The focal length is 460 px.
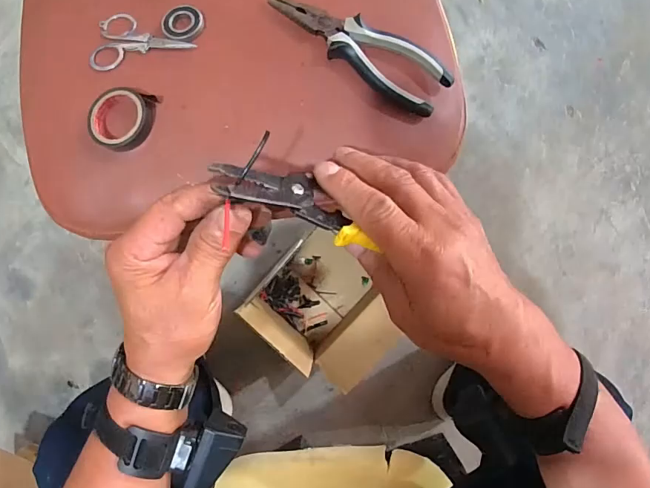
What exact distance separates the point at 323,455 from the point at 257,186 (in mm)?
435

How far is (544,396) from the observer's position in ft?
0.832

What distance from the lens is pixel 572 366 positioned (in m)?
0.265

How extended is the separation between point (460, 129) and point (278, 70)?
5.95 inches

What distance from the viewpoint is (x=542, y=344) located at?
263 millimetres

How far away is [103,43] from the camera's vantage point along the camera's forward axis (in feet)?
1.102

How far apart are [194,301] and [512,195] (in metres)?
0.723

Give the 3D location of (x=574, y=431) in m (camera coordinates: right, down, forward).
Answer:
(0.168, 0.109, 0.246)

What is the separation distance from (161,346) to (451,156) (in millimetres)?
259

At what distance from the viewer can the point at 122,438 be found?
25.4cm

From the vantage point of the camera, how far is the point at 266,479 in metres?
0.524

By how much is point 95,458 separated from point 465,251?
0.905 feet

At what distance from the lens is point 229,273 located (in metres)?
0.790

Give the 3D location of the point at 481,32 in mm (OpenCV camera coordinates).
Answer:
(327, -427, 807)

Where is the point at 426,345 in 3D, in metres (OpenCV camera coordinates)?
(0.063, 0.059, 0.269)

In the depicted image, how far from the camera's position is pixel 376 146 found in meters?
0.344

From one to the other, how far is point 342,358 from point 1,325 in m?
0.712

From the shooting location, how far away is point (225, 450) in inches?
11.50
